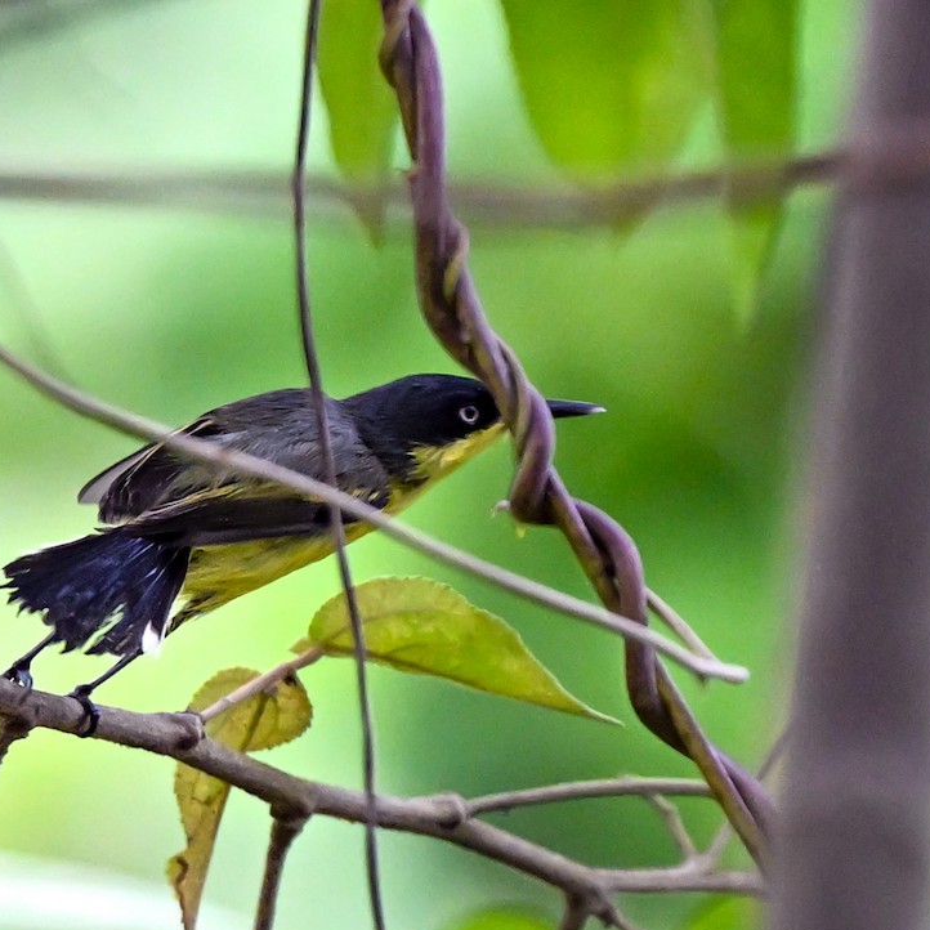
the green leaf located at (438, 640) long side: 4.1 cm.
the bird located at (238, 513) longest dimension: 10.1 cm.
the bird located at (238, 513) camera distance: 34.3 cm.
